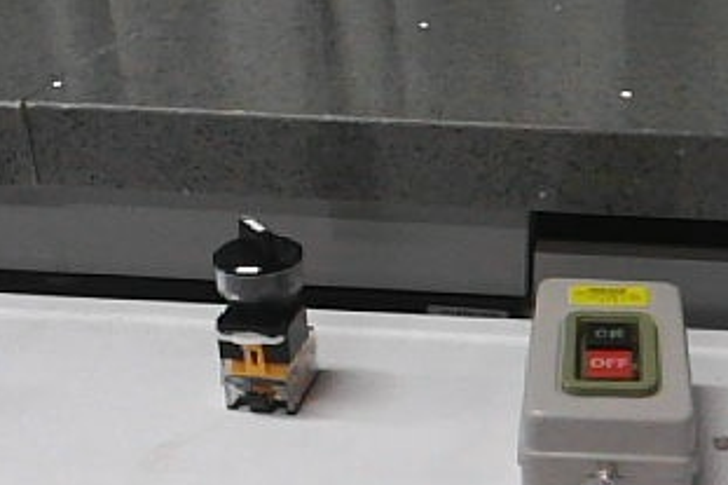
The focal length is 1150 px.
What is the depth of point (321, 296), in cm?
55.4
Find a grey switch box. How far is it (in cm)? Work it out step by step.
Position in the image: (607, 451)
Endpoints: (524, 404), (692, 409)
Span in the image = √((692 - 524)² + (409 - 404)²) = 168 px
Actual span ≈ 5.6 cm
Distance = focal length × actual span / span in the image = 1150 × 5.6 / 168 = 38.3 cm
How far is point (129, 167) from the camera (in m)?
0.513
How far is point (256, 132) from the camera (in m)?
0.499
